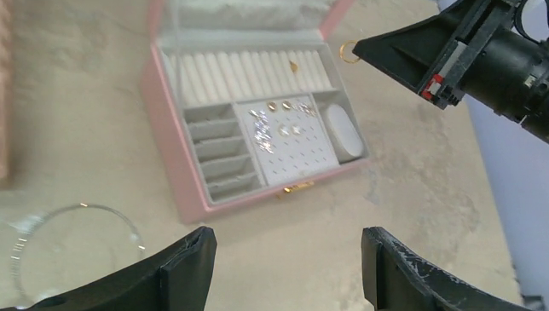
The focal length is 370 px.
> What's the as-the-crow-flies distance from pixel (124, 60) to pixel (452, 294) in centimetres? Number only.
43.9
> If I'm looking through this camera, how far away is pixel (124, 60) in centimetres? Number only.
43.8
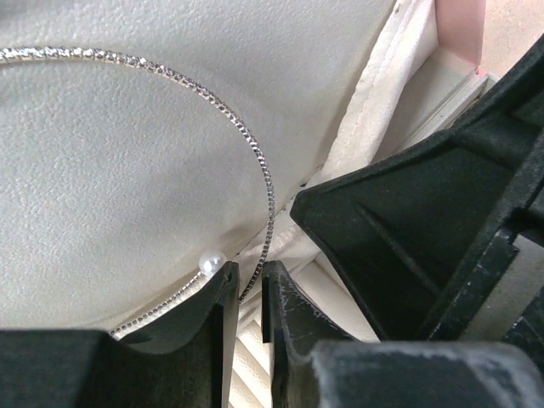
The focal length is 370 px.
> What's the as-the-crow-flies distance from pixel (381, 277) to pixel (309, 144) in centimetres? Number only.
5.9
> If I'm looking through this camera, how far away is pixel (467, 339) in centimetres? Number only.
7.9
